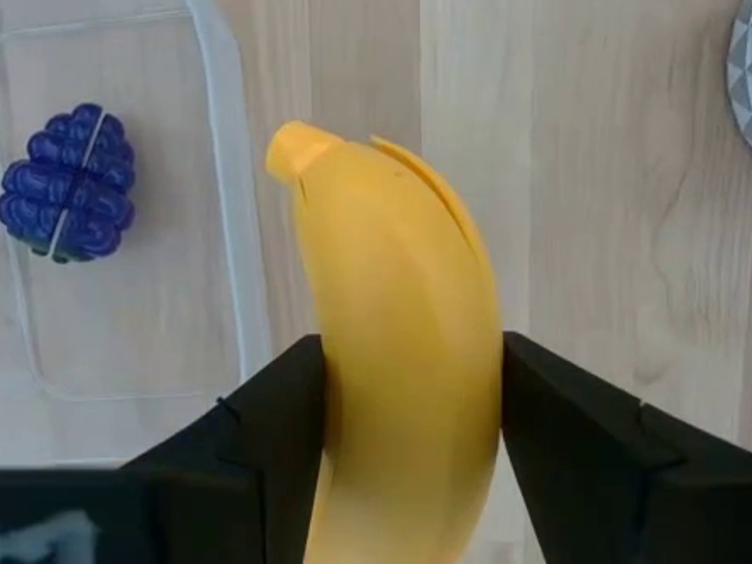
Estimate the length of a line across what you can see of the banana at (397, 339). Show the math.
True span ≈ 3.0 cm
Endpoints: (323, 347), (500, 329)
Apparent span = √((500 - 323)² + (347 - 329)²) = 178 px
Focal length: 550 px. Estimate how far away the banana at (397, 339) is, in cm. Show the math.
Distance from the camera = focal length × true span / apparent span = 550 × 3.0 / 178 = 9.3 cm
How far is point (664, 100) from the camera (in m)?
0.228
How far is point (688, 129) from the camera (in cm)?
22.9
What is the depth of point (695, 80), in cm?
22.6
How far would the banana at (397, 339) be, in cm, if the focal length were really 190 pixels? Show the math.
Distance from the camera = focal length × true span / apparent span = 190 × 3.0 / 178 = 3.2 cm
